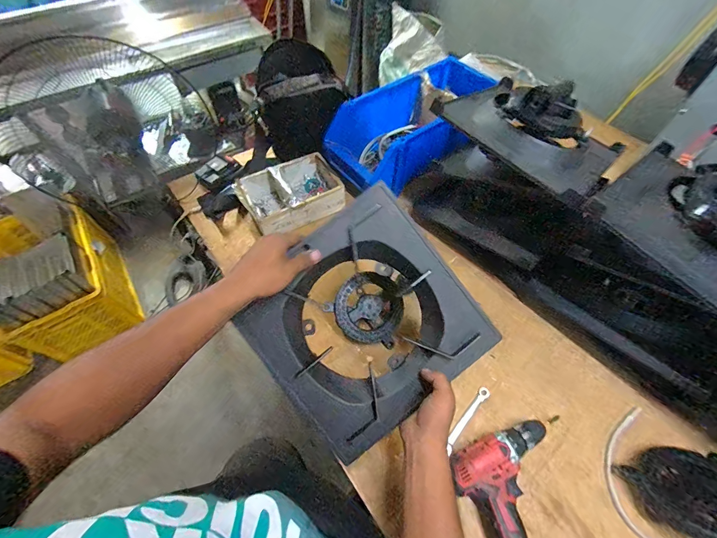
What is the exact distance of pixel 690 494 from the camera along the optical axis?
488mm

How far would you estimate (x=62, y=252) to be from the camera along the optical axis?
122.4cm

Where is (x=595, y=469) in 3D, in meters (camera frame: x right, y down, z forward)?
(0.388, 0.329, 0.541)

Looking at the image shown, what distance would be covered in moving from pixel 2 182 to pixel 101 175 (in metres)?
0.401

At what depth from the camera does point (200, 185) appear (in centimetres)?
87.7

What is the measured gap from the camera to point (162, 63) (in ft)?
4.774

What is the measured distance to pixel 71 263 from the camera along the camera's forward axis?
122.6 centimetres

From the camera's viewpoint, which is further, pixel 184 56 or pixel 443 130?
pixel 184 56

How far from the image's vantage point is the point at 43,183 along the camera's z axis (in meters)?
1.519

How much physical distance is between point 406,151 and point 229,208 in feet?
1.527

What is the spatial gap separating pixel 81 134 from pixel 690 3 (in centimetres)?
257.2

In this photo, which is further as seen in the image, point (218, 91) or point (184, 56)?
point (218, 91)

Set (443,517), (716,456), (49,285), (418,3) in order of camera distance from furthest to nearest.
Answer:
1. (418,3)
2. (49,285)
3. (716,456)
4. (443,517)

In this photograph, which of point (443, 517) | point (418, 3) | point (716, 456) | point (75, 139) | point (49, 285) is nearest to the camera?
point (443, 517)

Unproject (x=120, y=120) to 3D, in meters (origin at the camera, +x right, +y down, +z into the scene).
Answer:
(-1.276, -0.796, 1.774)

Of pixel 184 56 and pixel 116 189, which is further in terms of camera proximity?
pixel 116 189

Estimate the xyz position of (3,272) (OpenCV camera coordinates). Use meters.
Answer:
(-1.340, 0.013, 1.248)

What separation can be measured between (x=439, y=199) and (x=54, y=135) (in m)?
2.417

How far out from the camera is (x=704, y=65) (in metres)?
0.725

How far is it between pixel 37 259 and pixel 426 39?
5.860 feet

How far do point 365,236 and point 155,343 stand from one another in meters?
0.292

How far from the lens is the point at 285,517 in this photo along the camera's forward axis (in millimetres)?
279

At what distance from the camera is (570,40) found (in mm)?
1087
